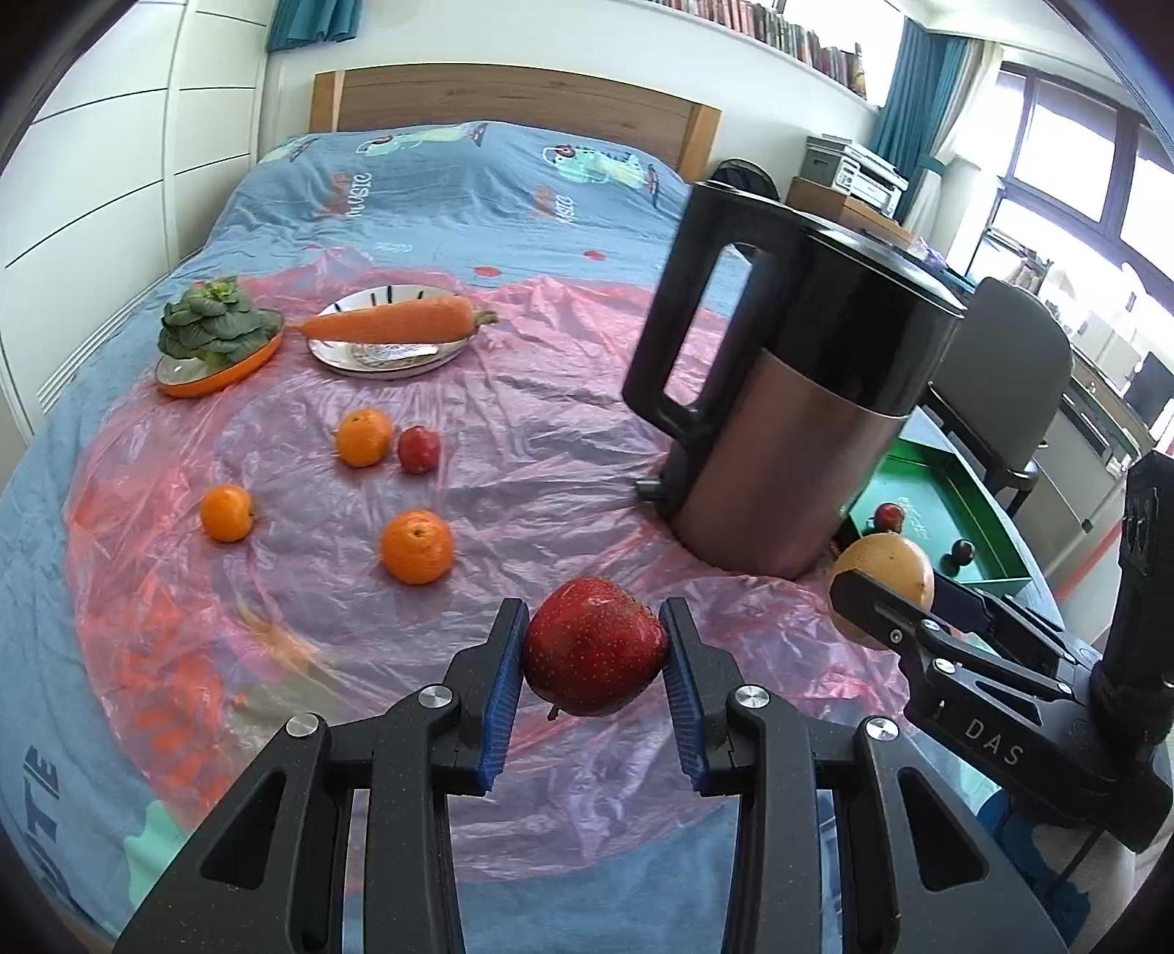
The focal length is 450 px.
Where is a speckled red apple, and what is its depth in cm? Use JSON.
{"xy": [593, 646], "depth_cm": 9.7}
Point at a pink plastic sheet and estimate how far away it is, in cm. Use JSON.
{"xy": [558, 441], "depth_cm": 35.3}
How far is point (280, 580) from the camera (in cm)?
22.9
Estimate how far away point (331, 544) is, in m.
0.26
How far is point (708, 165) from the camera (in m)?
1.44
